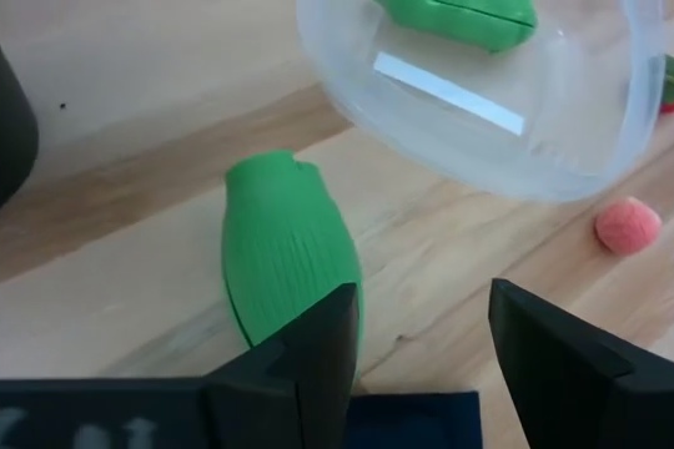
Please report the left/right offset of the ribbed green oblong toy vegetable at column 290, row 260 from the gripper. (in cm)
Left 4.0 cm
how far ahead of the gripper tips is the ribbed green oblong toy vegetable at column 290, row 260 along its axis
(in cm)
2.1 cm
